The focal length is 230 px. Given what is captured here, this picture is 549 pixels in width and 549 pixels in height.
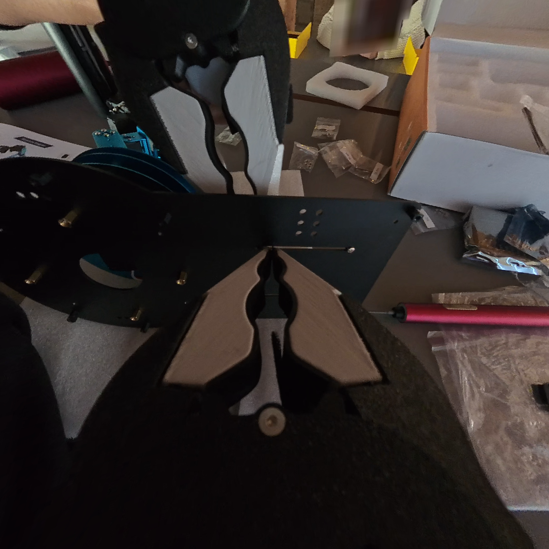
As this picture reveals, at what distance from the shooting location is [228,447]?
47 millimetres

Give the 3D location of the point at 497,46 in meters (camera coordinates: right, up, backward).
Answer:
(0.343, 0.351, -0.354)

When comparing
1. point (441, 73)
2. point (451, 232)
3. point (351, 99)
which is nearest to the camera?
point (451, 232)

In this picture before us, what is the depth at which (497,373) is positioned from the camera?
0.676ft

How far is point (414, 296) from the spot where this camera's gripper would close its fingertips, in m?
0.18

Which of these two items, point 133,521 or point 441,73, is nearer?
point 133,521

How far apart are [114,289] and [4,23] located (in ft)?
0.86

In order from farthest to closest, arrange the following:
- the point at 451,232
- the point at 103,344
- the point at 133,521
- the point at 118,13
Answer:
the point at 451,232 > the point at 103,344 > the point at 118,13 > the point at 133,521

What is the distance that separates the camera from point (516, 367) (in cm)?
20.8

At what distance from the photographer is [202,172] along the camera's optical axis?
140 millimetres

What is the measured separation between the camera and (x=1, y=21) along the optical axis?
0.20 meters

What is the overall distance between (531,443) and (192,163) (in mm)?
322

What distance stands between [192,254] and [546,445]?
1.008ft

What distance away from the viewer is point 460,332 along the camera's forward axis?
22.4 cm

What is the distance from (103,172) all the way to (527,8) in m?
0.87

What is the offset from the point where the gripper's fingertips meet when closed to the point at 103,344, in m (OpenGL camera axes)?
(-0.158, -0.081, -0.062)

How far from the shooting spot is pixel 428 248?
0.899ft

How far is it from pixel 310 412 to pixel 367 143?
0.40 metres

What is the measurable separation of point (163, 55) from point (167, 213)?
7.6 centimetres

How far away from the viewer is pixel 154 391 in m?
0.06

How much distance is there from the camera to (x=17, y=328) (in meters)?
0.18

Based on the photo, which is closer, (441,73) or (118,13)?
(118,13)

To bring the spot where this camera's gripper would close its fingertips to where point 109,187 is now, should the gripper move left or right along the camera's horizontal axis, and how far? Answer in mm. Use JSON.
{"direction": "left", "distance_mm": 85}

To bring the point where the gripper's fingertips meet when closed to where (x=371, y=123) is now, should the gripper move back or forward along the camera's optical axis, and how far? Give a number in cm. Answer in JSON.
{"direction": "forward", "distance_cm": 25.0}

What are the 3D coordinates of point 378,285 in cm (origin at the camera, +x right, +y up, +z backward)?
(11.3, -1.2, -25.0)

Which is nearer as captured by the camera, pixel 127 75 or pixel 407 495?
pixel 407 495

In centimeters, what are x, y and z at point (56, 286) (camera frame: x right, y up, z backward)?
(-16.6, -0.9, -17.5)
